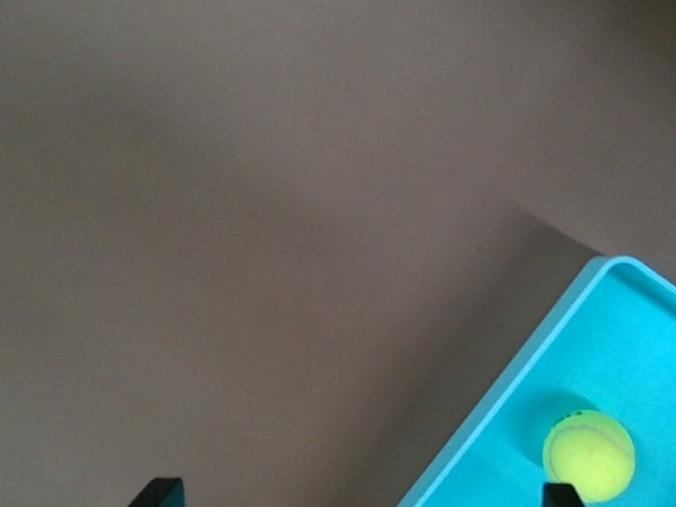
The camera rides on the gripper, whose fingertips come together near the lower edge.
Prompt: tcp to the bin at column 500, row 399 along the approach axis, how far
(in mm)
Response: 216

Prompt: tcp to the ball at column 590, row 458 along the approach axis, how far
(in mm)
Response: 242

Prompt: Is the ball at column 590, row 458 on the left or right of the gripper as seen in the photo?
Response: right

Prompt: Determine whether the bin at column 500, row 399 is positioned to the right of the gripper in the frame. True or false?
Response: True.

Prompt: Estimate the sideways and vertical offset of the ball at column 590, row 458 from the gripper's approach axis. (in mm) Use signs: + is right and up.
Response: (137, -95)

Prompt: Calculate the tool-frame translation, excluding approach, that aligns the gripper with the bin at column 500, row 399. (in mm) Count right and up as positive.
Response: (70, -44)

